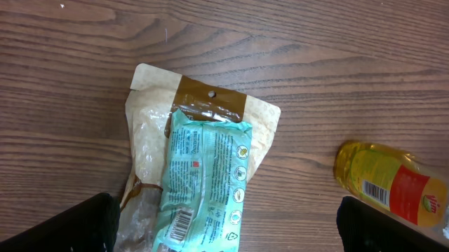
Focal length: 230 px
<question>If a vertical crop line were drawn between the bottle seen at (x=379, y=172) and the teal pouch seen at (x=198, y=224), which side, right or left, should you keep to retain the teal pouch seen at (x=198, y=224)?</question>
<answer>left</answer>
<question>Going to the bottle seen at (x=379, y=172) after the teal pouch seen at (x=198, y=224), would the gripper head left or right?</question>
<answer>right</answer>
